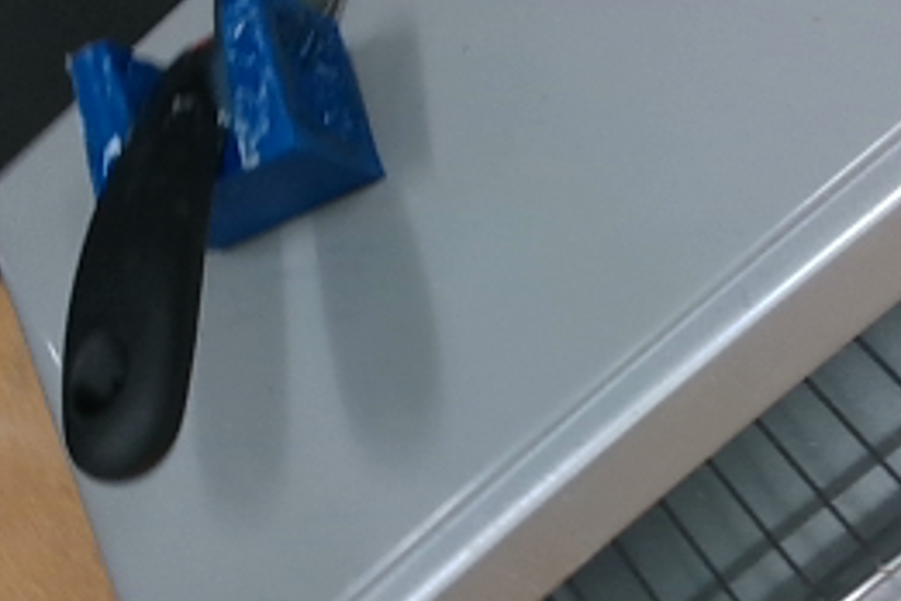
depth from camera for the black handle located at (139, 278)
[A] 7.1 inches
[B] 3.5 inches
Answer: A
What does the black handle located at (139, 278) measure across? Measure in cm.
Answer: 2.3 centimeters
